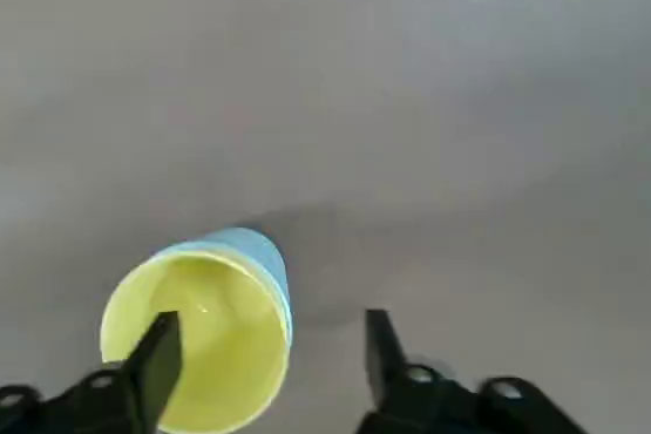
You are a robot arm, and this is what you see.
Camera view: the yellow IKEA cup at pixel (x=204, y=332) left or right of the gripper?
left

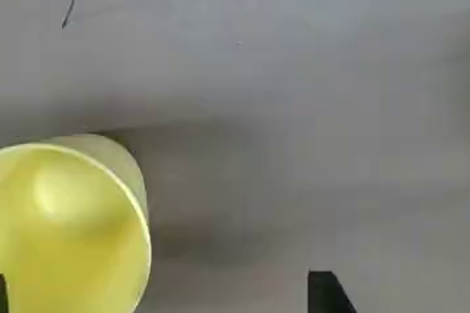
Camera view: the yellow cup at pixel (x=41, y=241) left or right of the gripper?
left

